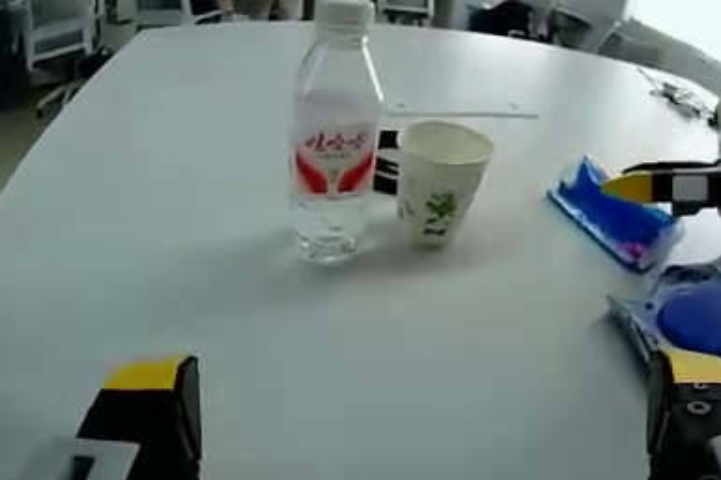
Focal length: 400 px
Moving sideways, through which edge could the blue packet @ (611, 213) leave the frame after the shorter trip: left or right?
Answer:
Right
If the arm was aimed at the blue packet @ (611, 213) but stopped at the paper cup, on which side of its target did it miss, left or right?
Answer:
Left
